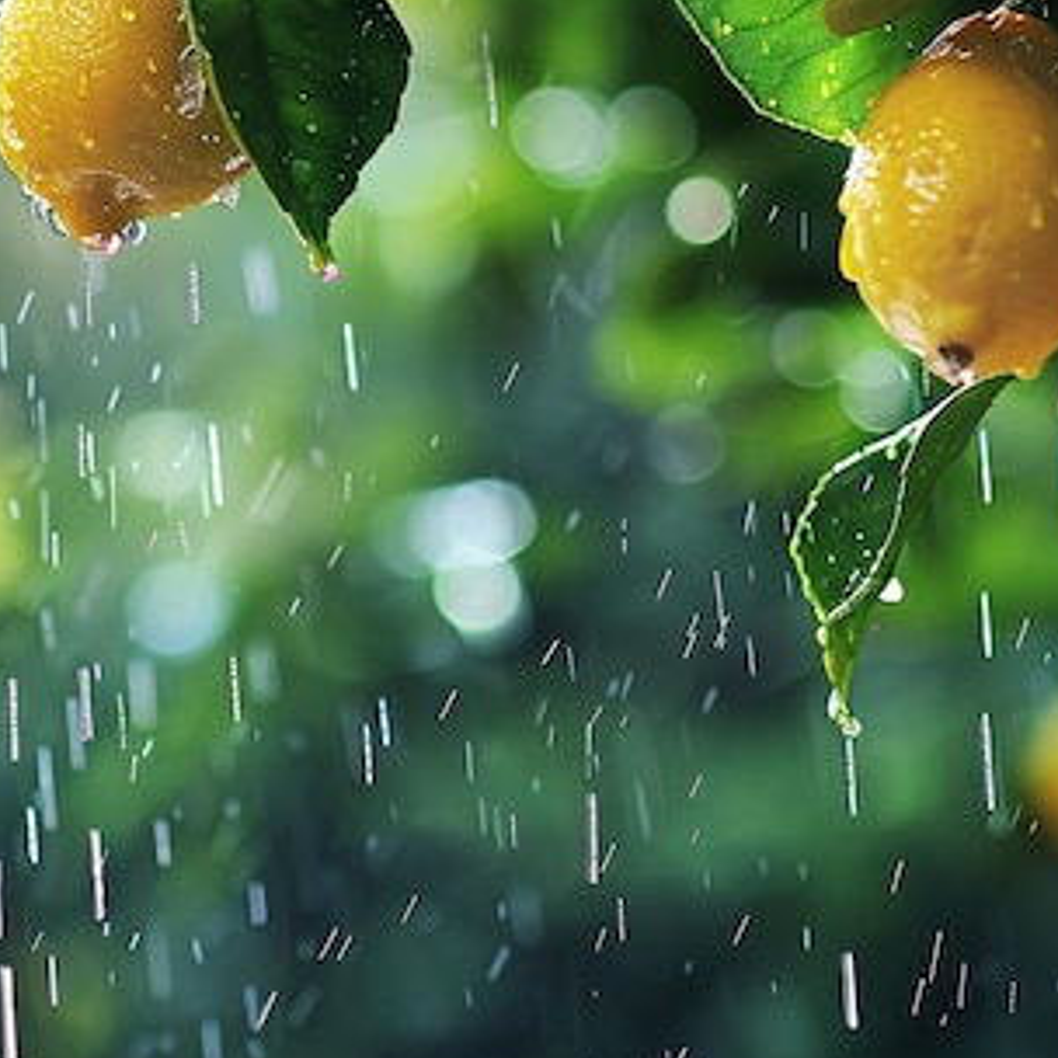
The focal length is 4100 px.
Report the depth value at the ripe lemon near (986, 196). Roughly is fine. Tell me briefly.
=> Maybe 31 in.
